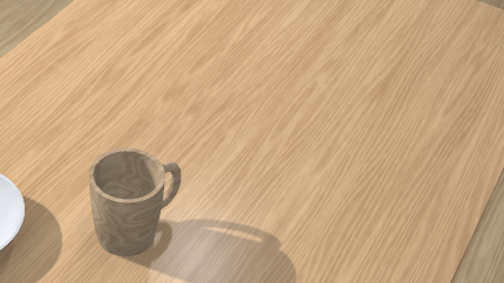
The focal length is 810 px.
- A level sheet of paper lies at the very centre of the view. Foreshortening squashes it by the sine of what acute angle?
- 43 degrees
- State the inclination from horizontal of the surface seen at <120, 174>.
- 87 degrees
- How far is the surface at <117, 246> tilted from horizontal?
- 83 degrees
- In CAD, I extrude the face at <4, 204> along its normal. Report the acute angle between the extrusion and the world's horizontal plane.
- 51 degrees
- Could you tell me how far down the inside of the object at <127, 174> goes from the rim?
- 3.3 in
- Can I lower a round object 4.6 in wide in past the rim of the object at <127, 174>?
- No
